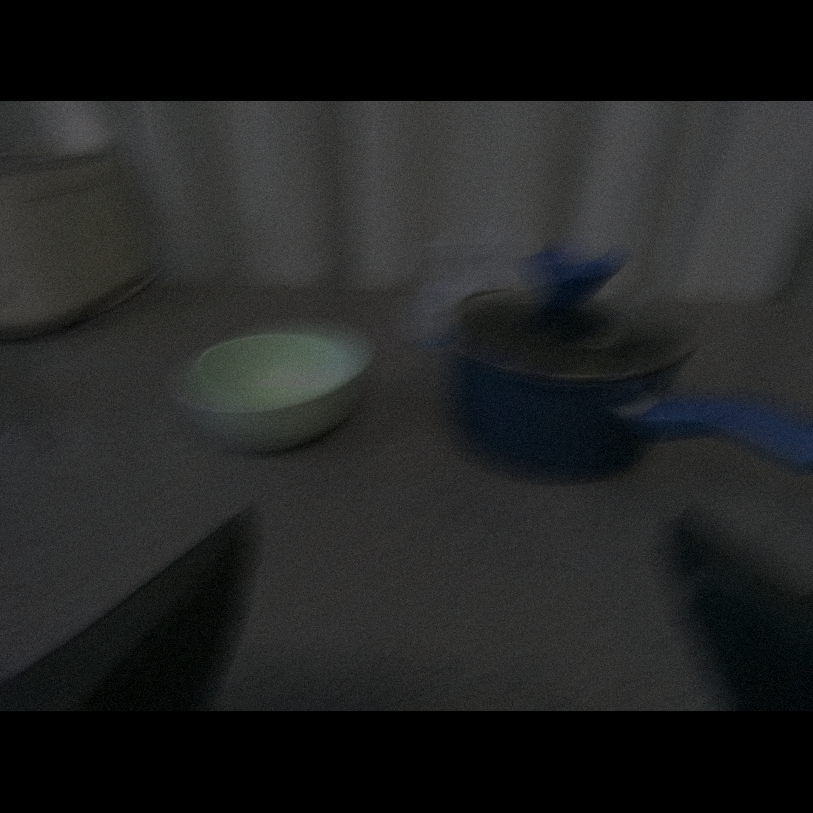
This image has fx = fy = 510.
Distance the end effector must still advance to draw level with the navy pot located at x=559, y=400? 20.7 centimeters.
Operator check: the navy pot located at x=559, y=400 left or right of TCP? Right.
